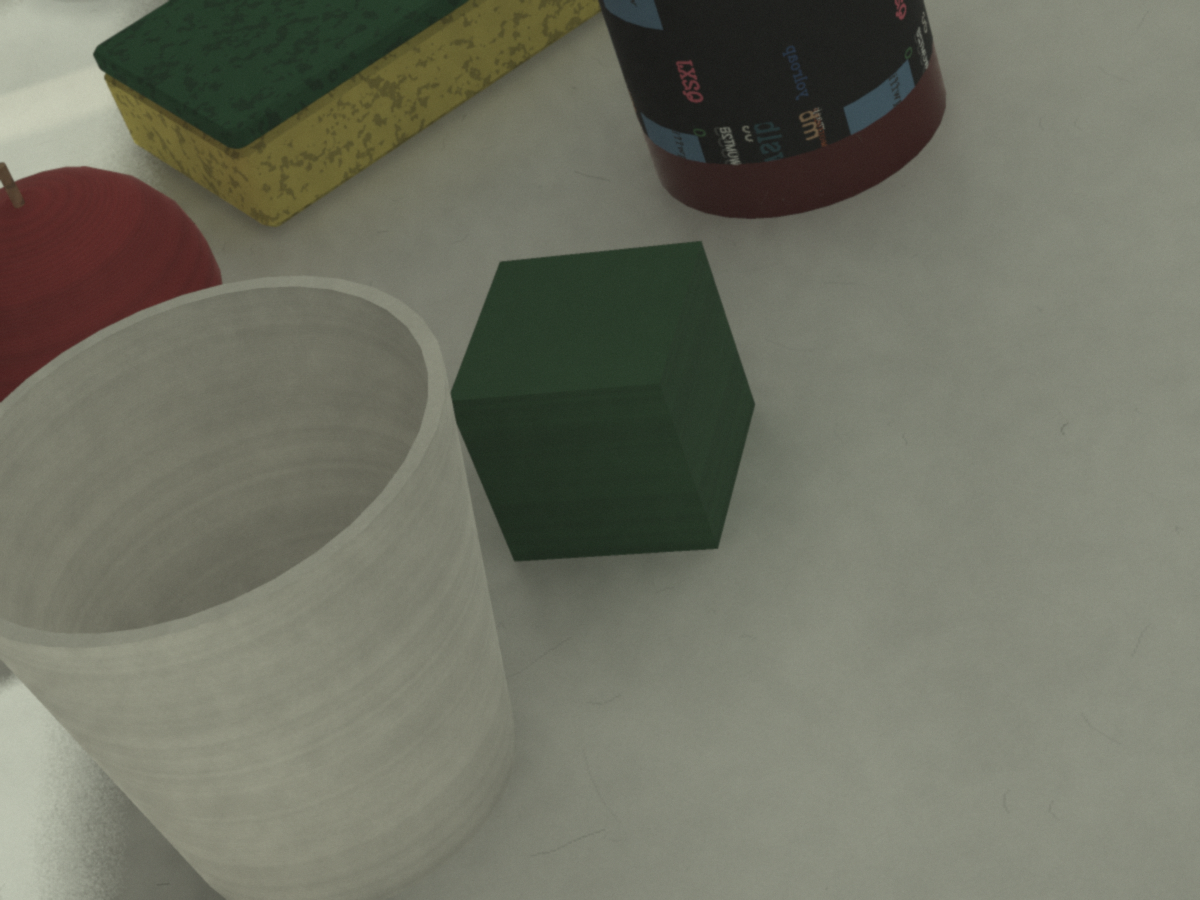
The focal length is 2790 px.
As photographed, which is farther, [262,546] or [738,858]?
[262,546]

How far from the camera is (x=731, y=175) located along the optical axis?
0.606m

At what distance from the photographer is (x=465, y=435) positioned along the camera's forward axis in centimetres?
52.7

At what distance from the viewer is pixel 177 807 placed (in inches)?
18.44

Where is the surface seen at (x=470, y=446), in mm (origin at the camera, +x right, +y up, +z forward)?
(-25, 1, 529)

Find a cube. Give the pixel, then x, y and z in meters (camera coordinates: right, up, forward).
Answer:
(605, 403), at (0.001, 0.009, 0.514)

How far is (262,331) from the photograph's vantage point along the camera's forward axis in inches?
19.62

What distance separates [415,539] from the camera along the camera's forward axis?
0.446m

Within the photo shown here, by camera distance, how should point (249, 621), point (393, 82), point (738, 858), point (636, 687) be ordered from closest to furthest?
point (249, 621), point (738, 858), point (636, 687), point (393, 82)

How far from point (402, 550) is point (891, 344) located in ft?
0.511

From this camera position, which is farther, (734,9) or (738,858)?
(734,9)

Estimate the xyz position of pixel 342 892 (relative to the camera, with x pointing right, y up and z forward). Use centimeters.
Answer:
(-4.5, -7.7, 48.4)

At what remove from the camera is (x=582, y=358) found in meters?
0.520

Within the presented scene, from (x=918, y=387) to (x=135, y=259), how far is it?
6.48 inches

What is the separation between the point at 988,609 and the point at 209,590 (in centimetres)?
14.4

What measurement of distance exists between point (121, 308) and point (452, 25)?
13.5 centimetres

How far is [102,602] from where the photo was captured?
1.652 feet

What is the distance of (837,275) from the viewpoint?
58.8 centimetres
